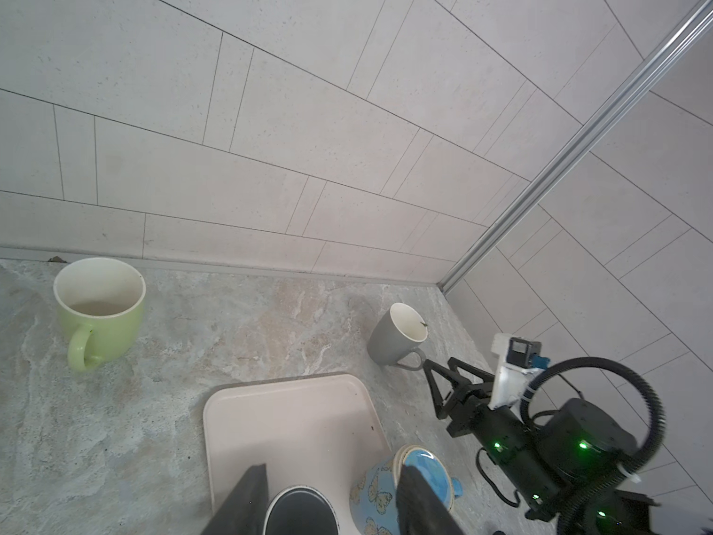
Scanning this photo from top to bottom, which do you reach first, the light green mug located at <97, 287> or the blue mug located at <373, 492>?
The light green mug
To pass between the light green mug located at <97, 287> and the blue mug located at <373, 492> without going around either, which side of the blue mug located at <373, 492> should the fingers skim past, left or right?
Left
If the gripper visits the light green mug located at <97, 287> and then comes home, is the outward part of the trip rightward as seen from the wrist camera?
No
